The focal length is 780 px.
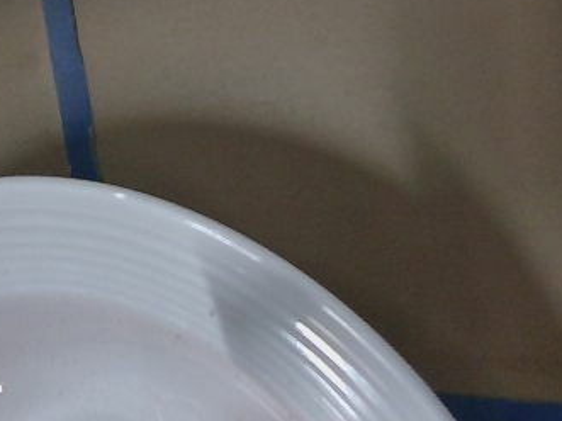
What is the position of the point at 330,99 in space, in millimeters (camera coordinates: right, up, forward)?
(11, 25, 177)

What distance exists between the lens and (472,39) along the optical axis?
0.533ft

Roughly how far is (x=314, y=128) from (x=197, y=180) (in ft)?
0.114

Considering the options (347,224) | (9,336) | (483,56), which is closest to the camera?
(483,56)

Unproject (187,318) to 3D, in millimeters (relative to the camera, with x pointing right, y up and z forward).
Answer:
(-21, -25, 181)

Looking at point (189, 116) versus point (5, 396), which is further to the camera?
point (5, 396)

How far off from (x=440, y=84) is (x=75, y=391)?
0.131 metres

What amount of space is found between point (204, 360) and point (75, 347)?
0.130ft

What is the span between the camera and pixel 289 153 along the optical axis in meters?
0.185

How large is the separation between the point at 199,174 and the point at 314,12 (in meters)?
0.050

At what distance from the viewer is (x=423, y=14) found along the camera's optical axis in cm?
16.4

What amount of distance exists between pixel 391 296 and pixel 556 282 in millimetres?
36

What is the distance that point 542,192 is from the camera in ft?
0.544

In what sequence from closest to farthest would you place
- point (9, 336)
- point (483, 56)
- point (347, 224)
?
1. point (483, 56)
2. point (347, 224)
3. point (9, 336)

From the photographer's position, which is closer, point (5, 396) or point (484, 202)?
point (484, 202)

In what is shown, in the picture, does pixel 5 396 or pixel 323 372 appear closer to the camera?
pixel 323 372

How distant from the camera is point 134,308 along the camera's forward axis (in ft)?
0.620

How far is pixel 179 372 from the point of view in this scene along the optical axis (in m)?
0.202

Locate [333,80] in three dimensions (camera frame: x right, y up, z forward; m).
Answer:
(0.012, 0.029, 0.176)

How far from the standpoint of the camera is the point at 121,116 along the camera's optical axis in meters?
0.199

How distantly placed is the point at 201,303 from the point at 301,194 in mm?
35

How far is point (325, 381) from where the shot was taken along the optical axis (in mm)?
169

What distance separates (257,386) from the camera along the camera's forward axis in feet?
0.621
